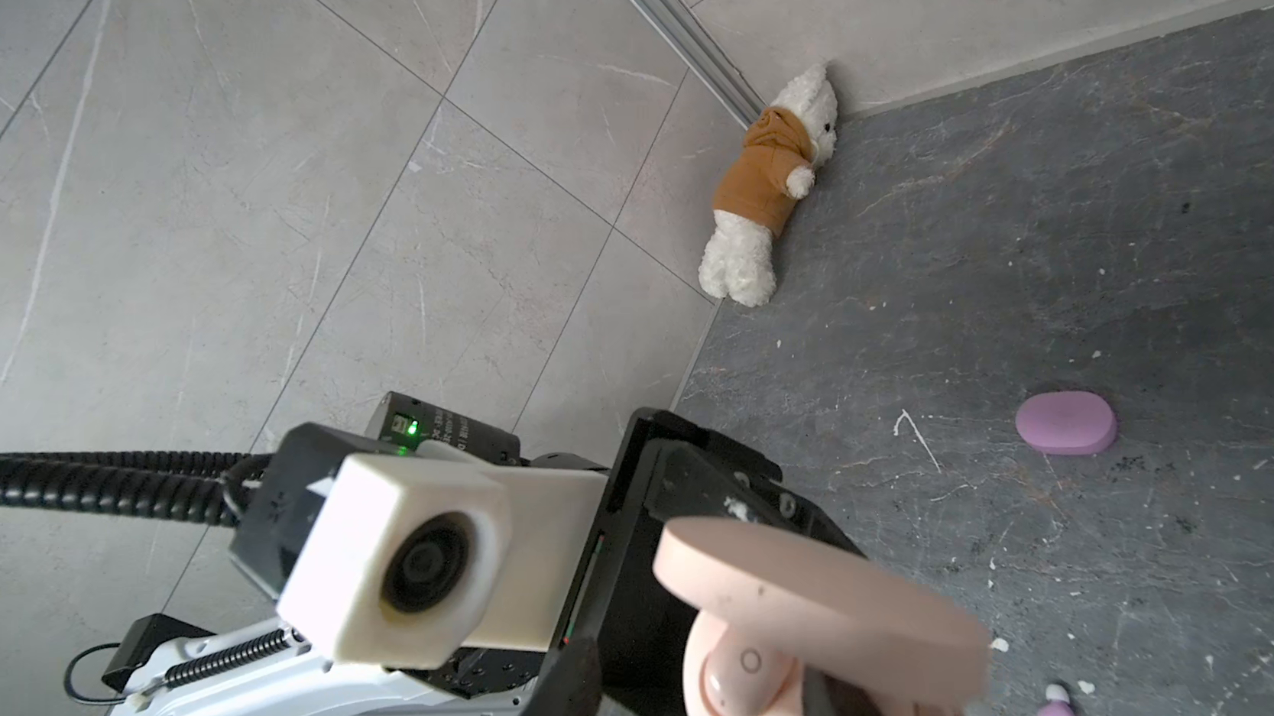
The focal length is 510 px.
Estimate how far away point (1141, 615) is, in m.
0.32
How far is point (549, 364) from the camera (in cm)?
72.4
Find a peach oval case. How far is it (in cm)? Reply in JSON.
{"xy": [802, 594], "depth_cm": 7.6}
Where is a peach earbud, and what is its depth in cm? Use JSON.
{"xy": [746, 670], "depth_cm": 10.3}
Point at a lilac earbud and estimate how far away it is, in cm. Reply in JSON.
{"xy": [1057, 715], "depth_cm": 32.0}
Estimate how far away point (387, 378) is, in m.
0.61
